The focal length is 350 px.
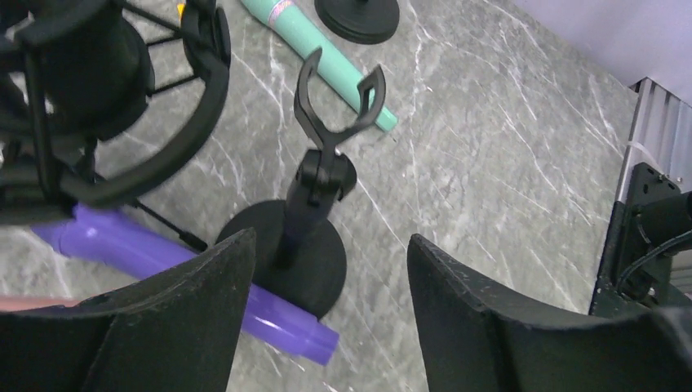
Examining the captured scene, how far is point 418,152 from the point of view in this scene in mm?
394

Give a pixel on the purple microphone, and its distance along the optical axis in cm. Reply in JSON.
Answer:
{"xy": [121, 245], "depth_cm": 24.4}

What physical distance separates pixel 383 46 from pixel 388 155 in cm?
15.5

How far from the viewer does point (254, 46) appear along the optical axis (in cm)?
38.5

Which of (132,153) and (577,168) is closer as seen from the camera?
(132,153)

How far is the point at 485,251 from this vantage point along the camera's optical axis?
1.220 feet

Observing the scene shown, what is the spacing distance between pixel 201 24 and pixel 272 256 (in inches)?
8.12

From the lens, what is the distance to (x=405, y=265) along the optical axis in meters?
0.341

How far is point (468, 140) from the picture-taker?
1.379 ft

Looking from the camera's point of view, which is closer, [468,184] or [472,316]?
[472,316]

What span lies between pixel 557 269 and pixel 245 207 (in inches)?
13.47

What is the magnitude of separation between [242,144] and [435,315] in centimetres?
28.3

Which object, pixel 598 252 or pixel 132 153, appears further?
pixel 598 252

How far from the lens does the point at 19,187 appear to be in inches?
3.15

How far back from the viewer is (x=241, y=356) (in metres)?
0.276

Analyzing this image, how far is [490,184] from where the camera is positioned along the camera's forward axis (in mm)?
406

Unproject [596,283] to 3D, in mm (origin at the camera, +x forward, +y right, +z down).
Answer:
(399, 287, 98)

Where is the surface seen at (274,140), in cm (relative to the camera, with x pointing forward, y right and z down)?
(35.1, -7.0, -5.7)
